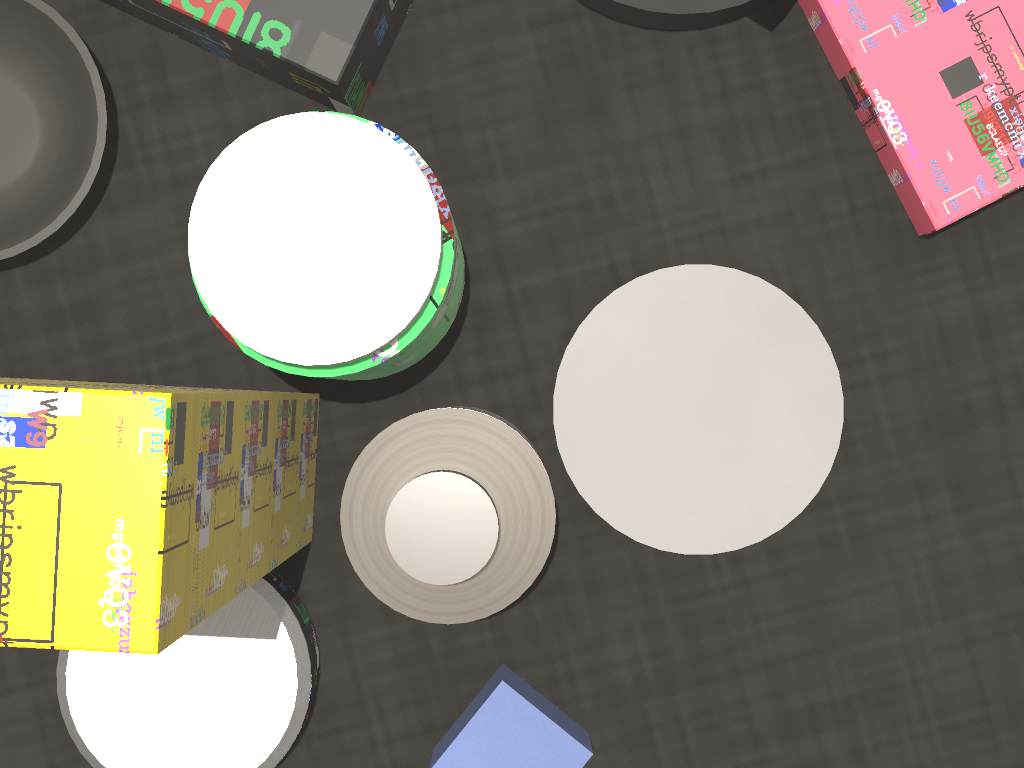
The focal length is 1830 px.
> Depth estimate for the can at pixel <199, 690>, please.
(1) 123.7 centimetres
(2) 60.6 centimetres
2
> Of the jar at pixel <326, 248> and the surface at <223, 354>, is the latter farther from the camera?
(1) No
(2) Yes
2
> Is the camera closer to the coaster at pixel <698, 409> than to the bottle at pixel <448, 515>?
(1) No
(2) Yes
1
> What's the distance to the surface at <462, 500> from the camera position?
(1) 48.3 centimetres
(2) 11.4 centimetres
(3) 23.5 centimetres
1
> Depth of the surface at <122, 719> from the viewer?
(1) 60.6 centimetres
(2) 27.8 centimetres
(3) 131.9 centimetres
1
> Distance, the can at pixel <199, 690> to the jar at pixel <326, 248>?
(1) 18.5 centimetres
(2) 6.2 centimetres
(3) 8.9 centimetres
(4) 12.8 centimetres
1
